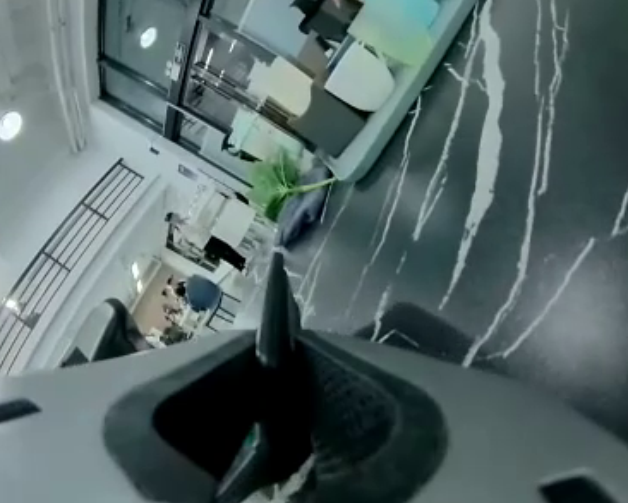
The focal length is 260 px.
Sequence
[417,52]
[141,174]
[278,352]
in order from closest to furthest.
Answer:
[278,352], [417,52], [141,174]

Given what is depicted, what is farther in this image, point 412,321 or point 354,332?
point 354,332

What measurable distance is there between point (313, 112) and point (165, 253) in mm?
5653

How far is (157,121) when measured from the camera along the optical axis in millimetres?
3848

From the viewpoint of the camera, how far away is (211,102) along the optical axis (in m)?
3.358

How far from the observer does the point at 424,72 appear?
233mm

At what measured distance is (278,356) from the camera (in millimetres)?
96

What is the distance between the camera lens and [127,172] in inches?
171.21

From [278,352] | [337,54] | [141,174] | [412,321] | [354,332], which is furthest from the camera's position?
[141,174]

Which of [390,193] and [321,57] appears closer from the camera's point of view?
[390,193]

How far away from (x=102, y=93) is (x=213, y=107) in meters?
2.623

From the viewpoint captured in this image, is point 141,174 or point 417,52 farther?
point 141,174

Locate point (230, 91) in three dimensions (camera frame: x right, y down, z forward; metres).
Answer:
(-1.176, -2.309, 3.163)

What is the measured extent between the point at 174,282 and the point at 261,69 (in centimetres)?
436.2

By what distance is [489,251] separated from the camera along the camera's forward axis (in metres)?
0.115

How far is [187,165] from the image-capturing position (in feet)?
13.790

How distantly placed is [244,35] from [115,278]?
4.851 metres

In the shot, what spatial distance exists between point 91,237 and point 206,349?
17.901ft

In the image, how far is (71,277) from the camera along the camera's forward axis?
11.109 feet

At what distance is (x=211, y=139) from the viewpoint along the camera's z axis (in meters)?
3.992

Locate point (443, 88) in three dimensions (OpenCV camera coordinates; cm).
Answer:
(12.9, -14.8, 20.7)

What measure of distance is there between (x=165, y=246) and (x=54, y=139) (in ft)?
10.854

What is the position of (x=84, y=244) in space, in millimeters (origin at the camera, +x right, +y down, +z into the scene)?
(-4133, 41, 3663)
